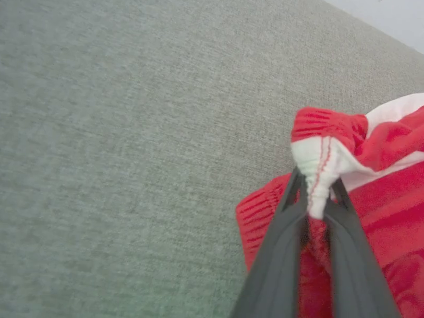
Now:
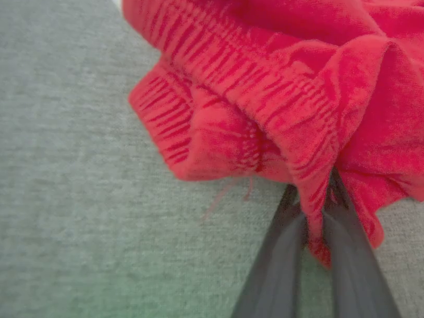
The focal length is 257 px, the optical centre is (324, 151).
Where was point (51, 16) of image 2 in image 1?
[159, 120]
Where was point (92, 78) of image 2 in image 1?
[193, 198]
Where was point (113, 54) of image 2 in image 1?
[212, 172]
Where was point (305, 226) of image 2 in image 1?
on the gripper
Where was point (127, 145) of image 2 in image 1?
[218, 276]
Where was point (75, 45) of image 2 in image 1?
[179, 158]
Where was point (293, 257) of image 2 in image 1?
on the gripper
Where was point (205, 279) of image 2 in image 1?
out of view
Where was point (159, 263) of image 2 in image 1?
out of view
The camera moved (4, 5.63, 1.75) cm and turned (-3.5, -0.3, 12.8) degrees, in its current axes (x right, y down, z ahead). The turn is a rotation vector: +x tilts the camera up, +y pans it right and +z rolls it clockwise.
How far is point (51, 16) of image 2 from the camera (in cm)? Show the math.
In image 1: (159, 120)
Lens distortion: too large to triangulate
Estimated depth ≈ 10.8 cm
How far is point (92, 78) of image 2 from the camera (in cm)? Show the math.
In image 1: (193, 198)
Lens distortion: too large to triangulate
Estimated depth ≈ 9.9 cm
